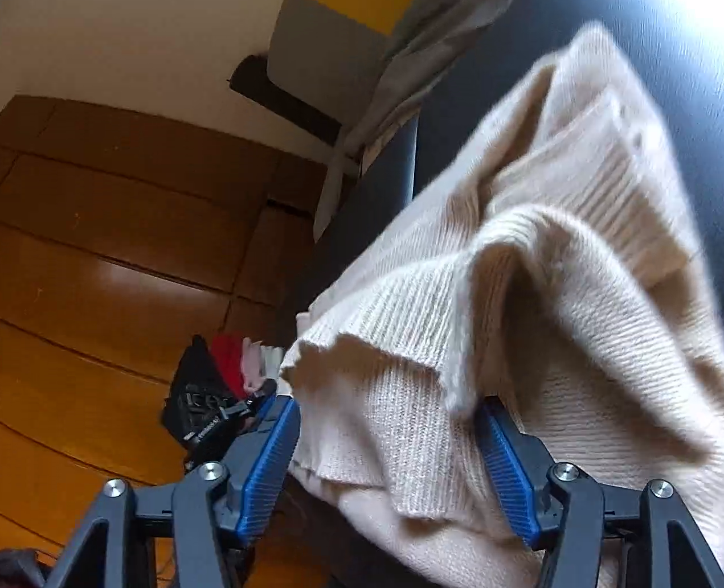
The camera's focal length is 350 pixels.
distance from camera to the point at (607,358)? 3.3 in
Find the depth of the point at (461,21). 18.1 in
Check whether the point at (358,135) lies at a greater depth than the point at (246,379). yep
Could you tell me how far apart the point at (158,133) and the point at (246,379) really are? 52.5 in
